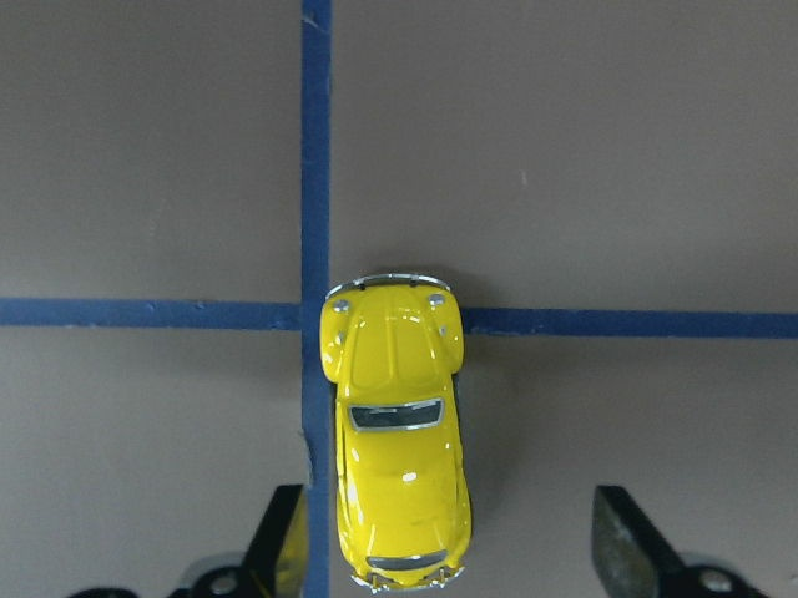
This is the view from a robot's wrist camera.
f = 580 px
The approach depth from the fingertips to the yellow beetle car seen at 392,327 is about 0.9 inches.
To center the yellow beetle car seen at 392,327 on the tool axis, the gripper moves 0.6 inches to the left and 1.9 inches up.
